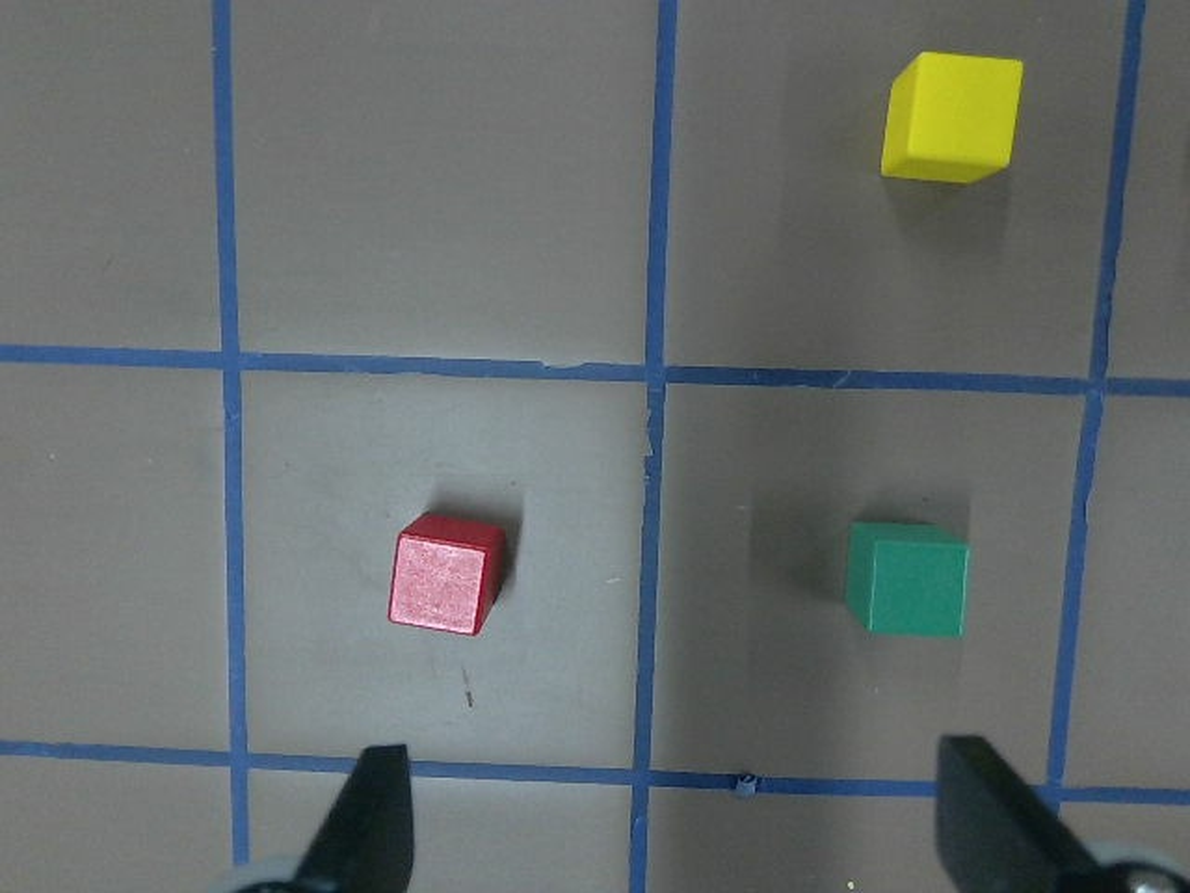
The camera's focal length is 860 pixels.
(1) If you rotated this photo by 180 degrees, would the yellow block at column 952, row 103 be the higher of the two, compared with the green block at column 906, row 568?
Solution: No
(2) Which way should the camera pan to push the green block at column 906, row 568 out of the frame as quickly as possible: right or left?
Solution: Left
